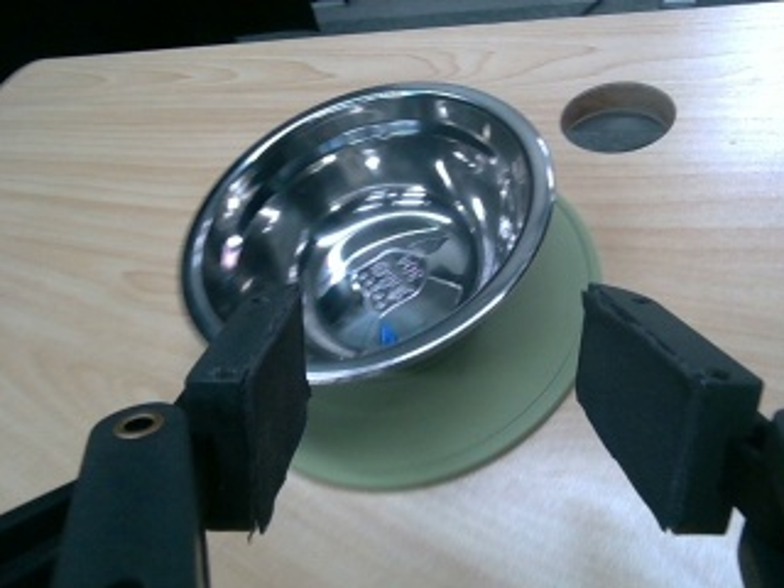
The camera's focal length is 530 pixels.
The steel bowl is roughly 13.4 centimeters across.
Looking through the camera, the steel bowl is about 24.1 centimeters away.
